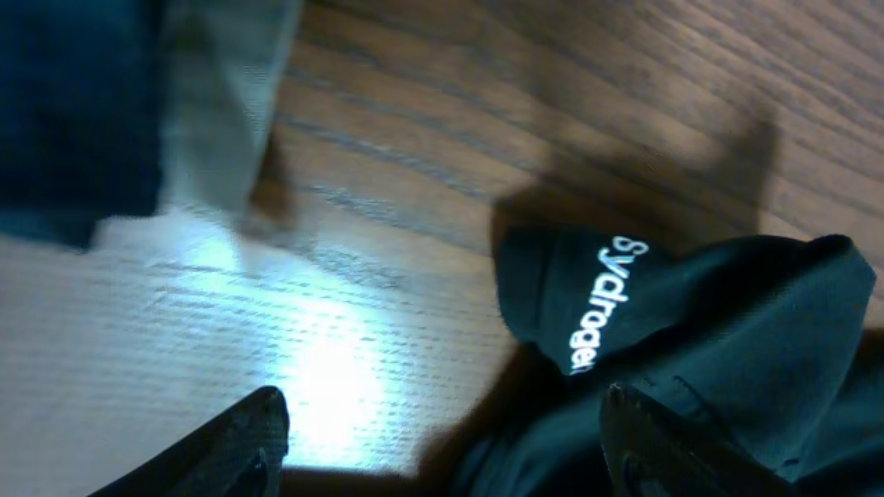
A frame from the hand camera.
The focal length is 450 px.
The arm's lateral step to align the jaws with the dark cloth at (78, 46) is 8 centimetres to the left.
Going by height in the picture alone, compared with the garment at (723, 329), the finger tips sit lower.
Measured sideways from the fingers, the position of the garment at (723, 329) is 8 centimetres to the right.
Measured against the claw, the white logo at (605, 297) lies right.
